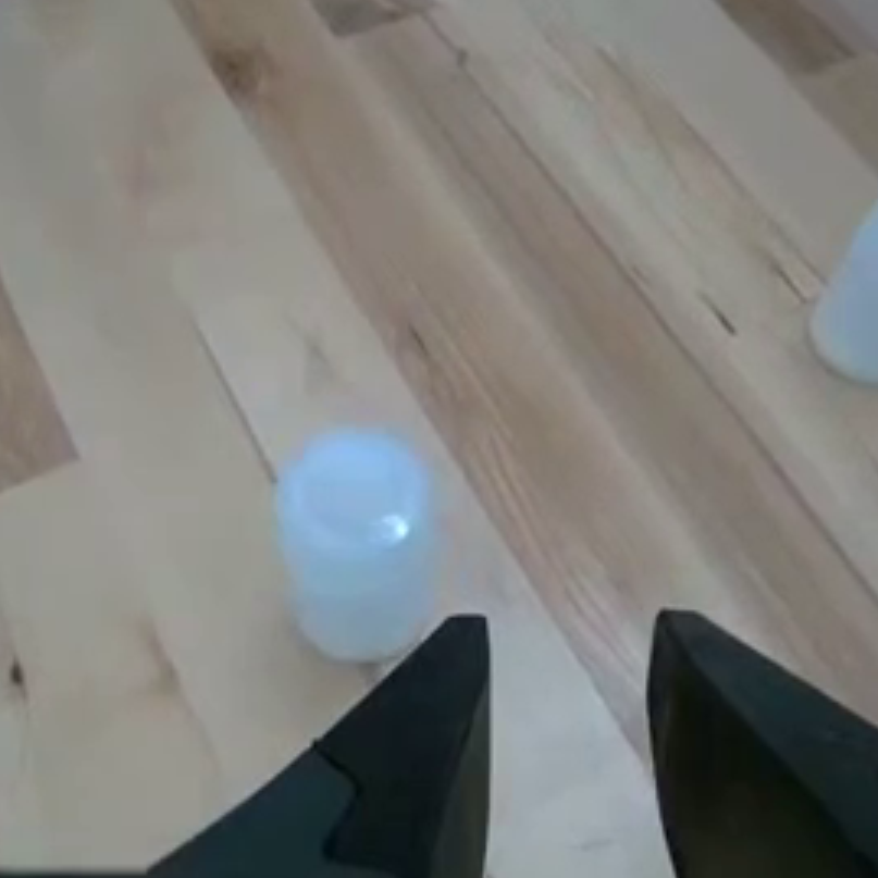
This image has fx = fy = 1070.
the small translucent bottle at (354,504) - width ... 3.1 cm
estimated depth of the small translucent bottle at (354,504) ... 21.4 cm
